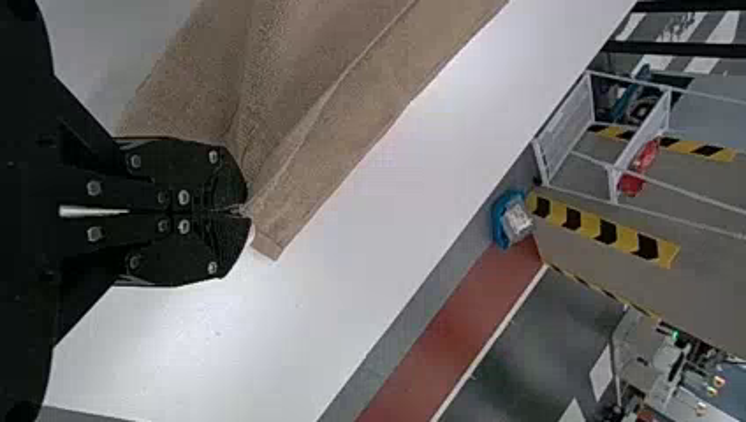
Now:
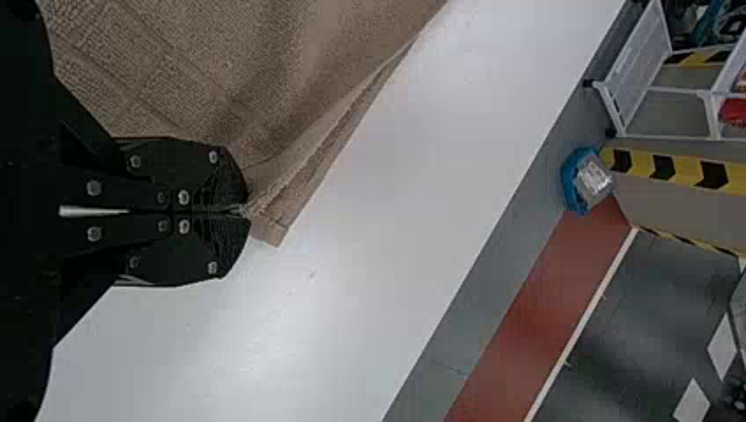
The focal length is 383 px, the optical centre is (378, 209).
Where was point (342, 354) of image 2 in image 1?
[309, 362]
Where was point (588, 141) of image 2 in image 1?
[518, 186]
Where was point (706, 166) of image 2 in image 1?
[603, 224]
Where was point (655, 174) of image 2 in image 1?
[565, 224]
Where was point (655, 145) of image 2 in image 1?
[569, 199]
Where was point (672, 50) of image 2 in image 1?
[595, 120]
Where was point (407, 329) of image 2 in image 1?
[355, 347]
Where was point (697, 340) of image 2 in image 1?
[583, 365]
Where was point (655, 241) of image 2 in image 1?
[559, 279]
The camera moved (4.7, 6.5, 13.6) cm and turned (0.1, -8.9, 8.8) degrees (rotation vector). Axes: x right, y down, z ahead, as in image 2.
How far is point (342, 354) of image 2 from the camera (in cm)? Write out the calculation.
Match in image 1: (309, 362)
Lens distortion: small
Corrected for the turn = (309, 362) rotated by (-0.1, 8.9, -8.8) degrees = (393, 365)
Disparity in x = 393 - 342 = 51 px
Pixels from centre = 393 - 378 = 15 px
Depth = (focal length * move right - pixels from centre * move ahead) / disparity = (383 * 4.7 - 15 * 13.6) / 51 = (1800.1 - 204) / 51 = 1596.1 / 51 = 31.3 cm
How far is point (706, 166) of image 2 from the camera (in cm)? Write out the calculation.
Match in image 1: (603, 224)
Lens distortion: small
Corrected for the turn = (603, 224) rotated by (-0.1, 8.9, -8.8) degrees = (691, 183)
Disparity in y = 183 - 166 = 17 px
Pixels from centre = 183 - 209 = -26 px
Depth = (focal length * move down - pixels from centre * move ahead) / disparity = (383 * 6.5 - (-26) * 13.6) / 17 = (2489.5 - (-353.6)) / 17 = 2843.1 / 17 = 167.2 cm
